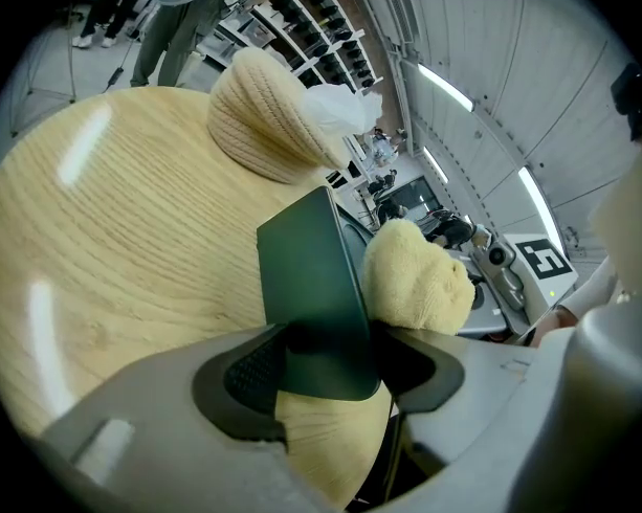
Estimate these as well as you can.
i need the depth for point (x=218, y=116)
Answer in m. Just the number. 0.1
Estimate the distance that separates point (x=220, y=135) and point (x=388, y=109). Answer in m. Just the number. 5.3
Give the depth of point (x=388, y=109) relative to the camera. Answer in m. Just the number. 3.2
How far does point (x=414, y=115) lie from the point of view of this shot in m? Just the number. 3.2
